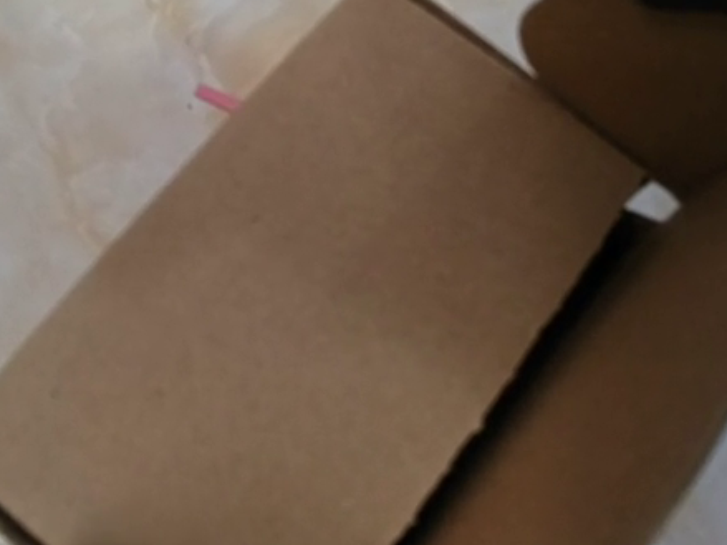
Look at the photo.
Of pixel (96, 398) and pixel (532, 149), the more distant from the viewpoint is pixel (532, 149).
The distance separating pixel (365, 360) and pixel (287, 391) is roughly 1.2 centimetres.
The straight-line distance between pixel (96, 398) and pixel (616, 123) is 8.9 centimetres.
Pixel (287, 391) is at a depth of 11.7 centimetres.
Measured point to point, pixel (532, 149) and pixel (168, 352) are 6.5 centimetres apart.
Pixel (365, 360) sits 12.0 centimetres from the camera.
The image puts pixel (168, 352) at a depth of 11.7 centimetres.
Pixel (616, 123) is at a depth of 13.1 centimetres.
